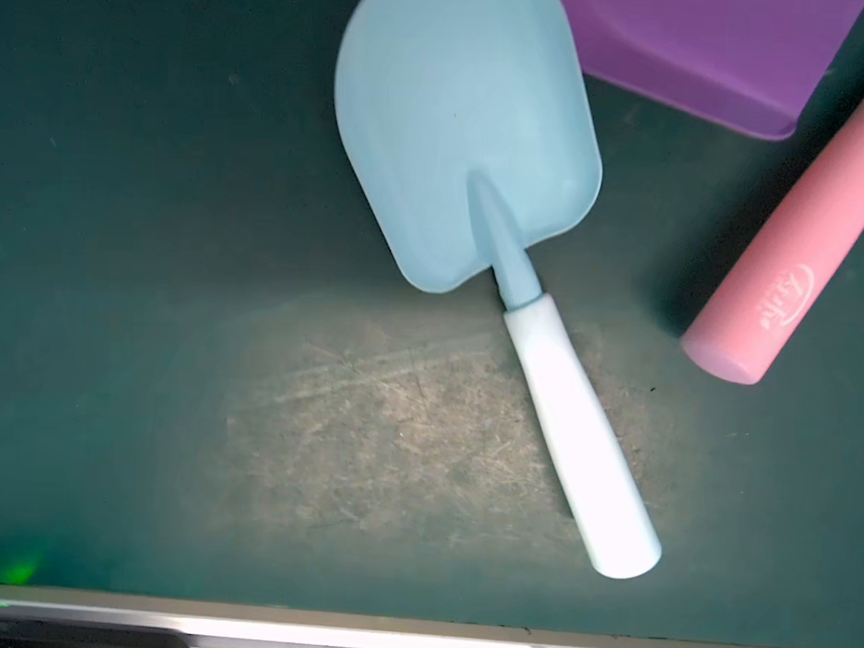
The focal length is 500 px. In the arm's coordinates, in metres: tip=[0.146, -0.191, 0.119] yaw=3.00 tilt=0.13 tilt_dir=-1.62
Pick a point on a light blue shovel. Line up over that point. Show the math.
Light blue shovel: at (460, 94)
Going straight down, the gripper lands at: (391, 400)
Gap right in the picture ≈ 0.022 m
Gap up in the picture ≈ 0.101 m
Picture right, in the arm's axes = (cos(yaw), sin(yaw)) = (cos(3.00), sin(3.00)) = (-0.990, 0.141)
Picture up, in the arm's axes = (-sin(yaw), cos(yaw)) = (-0.141, -0.990)
Move = gap right · picture right + gap up · picture up = 0.022 · (-0.990, 0.141) + 0.101 · (-0.141, -0.990) = (-0.036, -0.097) m
Goal = tip + move = (0.146, -0.191) + (-0.036, -0.097) = (0.110, -0.288) m
Length of the move = √((-0.036)² + (-0.097)²) = 0.103 m
Lined up before moving (within 0.02 m)? 0.103 ≥ 0.02, so no
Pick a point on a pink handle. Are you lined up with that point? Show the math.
Pink handle: at (761, 301)
Going straight down, the gripper lands at: (391, 400)
Gap right in the picture ≈ 0.118 m
Gap up in the picture ≈ 0.043 m
Picture right, in the arm's axes = (cos(yaw), sin(yaw)) = (cos(3.00), sin(3.00)) = (-0.990, 0.141)
Picture up, in the arm's axes = (-sin(yaw), cos(yaw)) = (-0.141, -0.990)
Move = gap right · picture right + gap up · picture up = 0.118 · (-0.990, 0.141) + 0.043 · (-0.141, -0.990) = (-0.123, -0.026) m
Goal = tip + move = (0.146, -0.191) + (-0.123, -0.026) = (0.023, -0.217) m
Length of the move = √((-0.123)² + (-0.026)²) = 0.126 m
Lined up (within 0.02 m)? 0.126 ≥ 0.02, so no
